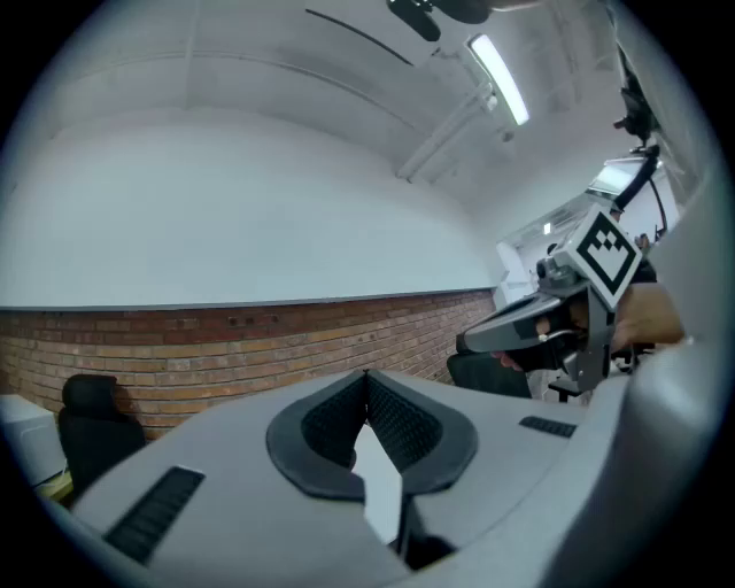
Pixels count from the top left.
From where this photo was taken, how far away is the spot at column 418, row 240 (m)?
1.479 m.

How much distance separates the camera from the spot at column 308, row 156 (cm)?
106.6 cm.

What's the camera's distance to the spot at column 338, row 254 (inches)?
37.0 in.

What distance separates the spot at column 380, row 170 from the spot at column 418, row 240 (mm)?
857 mm.

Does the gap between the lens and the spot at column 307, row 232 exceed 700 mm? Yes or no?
Yes.

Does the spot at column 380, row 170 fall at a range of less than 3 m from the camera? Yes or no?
Yes.

